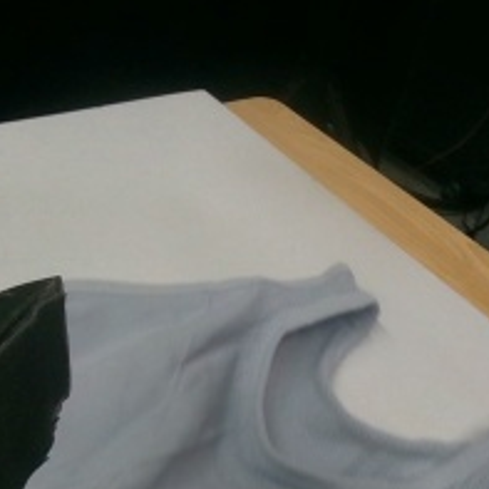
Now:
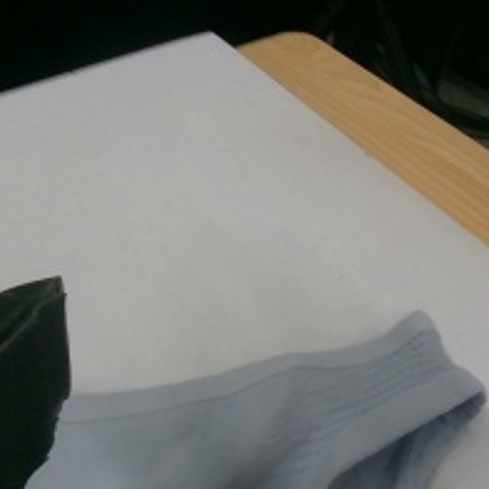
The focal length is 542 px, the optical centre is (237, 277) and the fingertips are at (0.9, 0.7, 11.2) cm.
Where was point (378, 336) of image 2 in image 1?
[313, 277]
